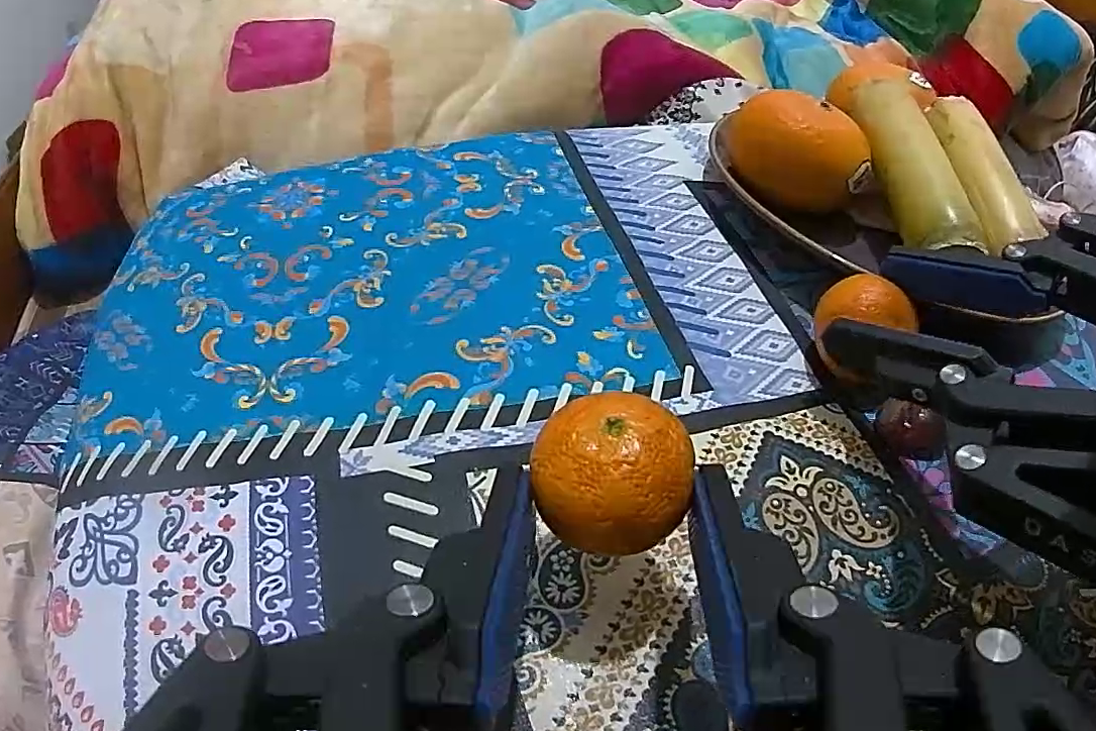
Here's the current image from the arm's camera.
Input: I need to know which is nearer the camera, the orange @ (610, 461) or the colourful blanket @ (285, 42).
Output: The orange.
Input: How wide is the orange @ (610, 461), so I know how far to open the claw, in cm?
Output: Roughly 3.0 centimeters.
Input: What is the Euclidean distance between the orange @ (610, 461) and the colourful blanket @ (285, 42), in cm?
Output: Roughly 48.6 centimeters.
